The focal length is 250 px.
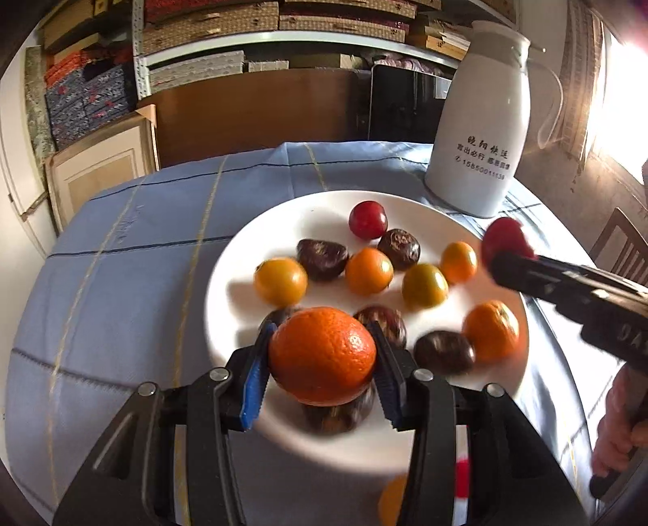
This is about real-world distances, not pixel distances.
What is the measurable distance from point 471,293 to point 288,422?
0.191 m

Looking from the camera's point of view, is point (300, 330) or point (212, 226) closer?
point (300, 330)

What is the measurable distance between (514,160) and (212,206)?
1.387 feet

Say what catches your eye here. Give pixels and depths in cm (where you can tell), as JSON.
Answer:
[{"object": "wooden chair", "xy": [615, 221]}, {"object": "white plate", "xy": [284, 219], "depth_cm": 23.2}, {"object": "blue tablecloth", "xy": [122, 259], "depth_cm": 22.4}, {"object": "yellow fruit", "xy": [391, 502]}, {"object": "tall white thermos jug", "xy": [482, 138], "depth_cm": 24.0}, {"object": "red plum", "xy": [367, 220], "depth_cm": 22.6}]

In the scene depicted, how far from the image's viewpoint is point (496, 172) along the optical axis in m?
0.260

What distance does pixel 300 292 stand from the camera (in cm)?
17.3

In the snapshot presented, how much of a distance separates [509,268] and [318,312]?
0.103m

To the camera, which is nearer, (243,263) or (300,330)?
(300,330)

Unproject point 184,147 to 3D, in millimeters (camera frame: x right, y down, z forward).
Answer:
(-540, -472, 805)

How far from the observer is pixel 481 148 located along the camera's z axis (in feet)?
0.817

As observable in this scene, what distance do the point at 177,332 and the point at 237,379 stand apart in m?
0.132

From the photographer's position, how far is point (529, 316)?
0.630 ft

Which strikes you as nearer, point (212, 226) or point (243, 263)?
point (243, 263)

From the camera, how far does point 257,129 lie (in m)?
0.856

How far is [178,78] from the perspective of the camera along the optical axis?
65.2 centimetres

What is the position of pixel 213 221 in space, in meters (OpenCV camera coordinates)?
(-0.126, -0.052, 0.272)

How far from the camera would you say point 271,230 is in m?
0.222

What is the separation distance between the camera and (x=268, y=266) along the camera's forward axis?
6.69 inches
